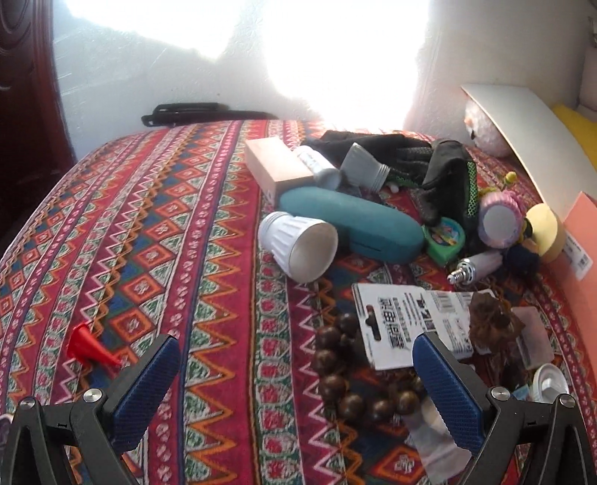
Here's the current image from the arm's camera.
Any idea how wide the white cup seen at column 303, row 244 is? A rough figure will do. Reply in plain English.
That'd be about 7 cm.
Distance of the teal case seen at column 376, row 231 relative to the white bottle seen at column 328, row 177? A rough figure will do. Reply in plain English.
Straight line: 11 cm.
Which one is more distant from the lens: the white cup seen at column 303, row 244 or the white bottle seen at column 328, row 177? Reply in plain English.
The white bottle is farther.
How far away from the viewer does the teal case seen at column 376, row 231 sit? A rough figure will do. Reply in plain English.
24 cm.
